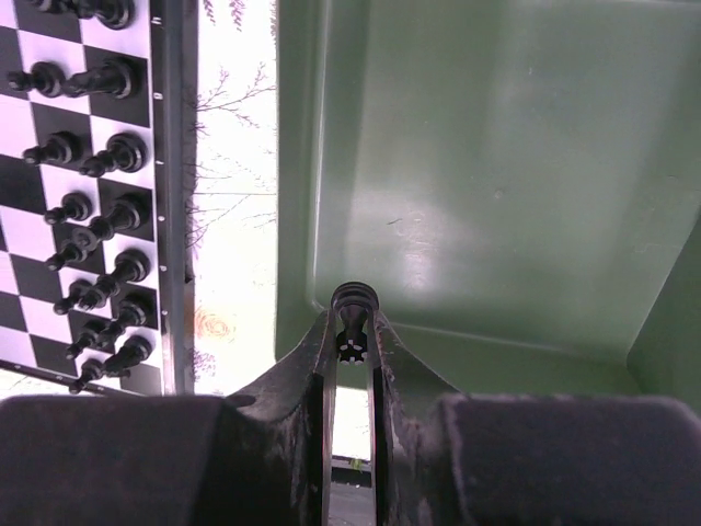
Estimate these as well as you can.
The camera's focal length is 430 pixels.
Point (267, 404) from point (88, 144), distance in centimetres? 20.7 centimetres
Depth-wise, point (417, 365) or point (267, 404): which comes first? point (267, 404)
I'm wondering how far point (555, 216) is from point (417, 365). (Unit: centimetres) 15.5 centimetres
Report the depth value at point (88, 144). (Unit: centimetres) 21.6 centimetres
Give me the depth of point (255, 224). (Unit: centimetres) 24.4 centimetres
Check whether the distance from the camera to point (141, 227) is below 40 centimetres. yes
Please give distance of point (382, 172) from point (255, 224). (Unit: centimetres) 7.8 centimetres
